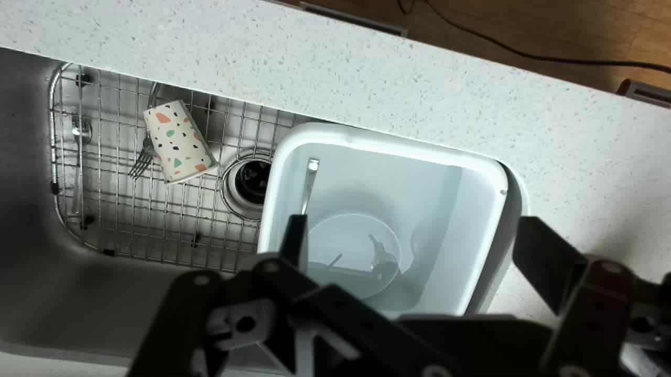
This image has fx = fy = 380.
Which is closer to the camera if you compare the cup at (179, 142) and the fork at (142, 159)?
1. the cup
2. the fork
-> 1.
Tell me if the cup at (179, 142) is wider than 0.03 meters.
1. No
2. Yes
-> 2.
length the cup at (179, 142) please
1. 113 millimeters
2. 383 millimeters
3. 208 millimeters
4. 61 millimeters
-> 1.
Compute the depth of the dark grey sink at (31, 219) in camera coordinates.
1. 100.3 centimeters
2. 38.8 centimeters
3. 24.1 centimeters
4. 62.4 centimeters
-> 4.
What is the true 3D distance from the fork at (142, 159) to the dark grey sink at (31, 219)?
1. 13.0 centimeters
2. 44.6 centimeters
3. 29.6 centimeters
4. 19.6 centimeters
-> 4.
